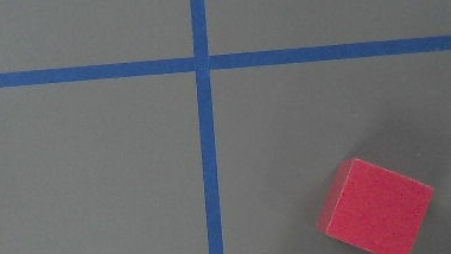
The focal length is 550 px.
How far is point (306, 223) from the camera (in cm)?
37.7
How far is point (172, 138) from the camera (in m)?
0.379
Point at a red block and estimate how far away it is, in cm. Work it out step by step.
Pixel: (376, 207)
Endpoints: (360, 247), (389, 171)
Span in pixels = √((389 - 360)² + (247 - 171)²) = 81 px
Physical span ≈ 4.7 cm
Depth = focal length × physical span / span in pixels = 550 × 4.7 / 81 = 31.9 cm
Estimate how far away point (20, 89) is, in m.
0.382
